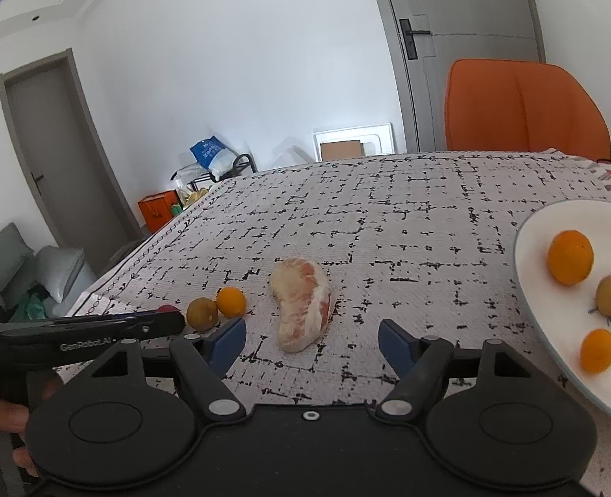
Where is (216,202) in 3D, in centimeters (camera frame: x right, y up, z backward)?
(-15.0, 7.8, -47.4)

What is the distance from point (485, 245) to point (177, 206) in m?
2.313

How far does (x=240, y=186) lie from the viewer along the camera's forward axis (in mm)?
511

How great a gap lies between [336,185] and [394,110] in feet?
4.390

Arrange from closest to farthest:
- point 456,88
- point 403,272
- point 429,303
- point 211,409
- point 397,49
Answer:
point 211,409, point 429,303, point 403,272, point 456,88, point 397,49

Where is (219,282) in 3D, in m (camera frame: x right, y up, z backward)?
(-0.082, -0.033, -0.271)

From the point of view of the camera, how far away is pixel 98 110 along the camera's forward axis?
2016 millimetres

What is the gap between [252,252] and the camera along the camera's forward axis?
297mm

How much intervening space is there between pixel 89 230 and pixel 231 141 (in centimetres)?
156.5

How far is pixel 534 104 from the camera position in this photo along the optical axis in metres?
0.493

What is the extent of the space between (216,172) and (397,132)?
114.3 centimetres

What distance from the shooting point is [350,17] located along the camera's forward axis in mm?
1204

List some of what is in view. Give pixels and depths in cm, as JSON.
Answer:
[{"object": "pomelo segment", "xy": [303, 308], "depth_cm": 19.7}]

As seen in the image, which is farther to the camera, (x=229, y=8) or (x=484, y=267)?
(x=229, y=8)

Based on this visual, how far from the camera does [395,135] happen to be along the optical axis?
1.537 metres

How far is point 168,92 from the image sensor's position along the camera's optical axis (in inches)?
70.79

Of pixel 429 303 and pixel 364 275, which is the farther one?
pixel 364 275

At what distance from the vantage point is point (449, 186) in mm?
313
